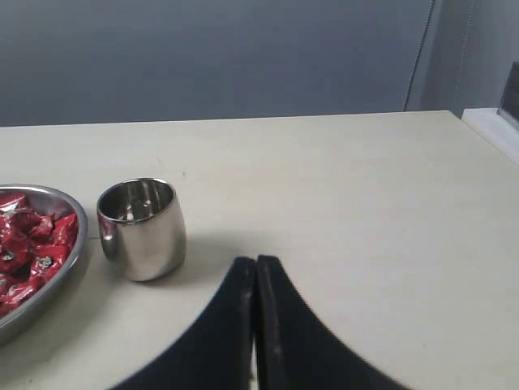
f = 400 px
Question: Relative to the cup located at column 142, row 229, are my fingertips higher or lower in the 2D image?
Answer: lower

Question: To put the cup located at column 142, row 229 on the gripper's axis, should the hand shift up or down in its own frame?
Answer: down

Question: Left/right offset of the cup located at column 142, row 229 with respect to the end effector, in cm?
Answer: left 9.2 centimetres

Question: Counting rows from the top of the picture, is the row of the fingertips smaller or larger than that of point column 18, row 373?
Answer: smaller

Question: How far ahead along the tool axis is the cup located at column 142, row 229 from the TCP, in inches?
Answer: 7.6 inches

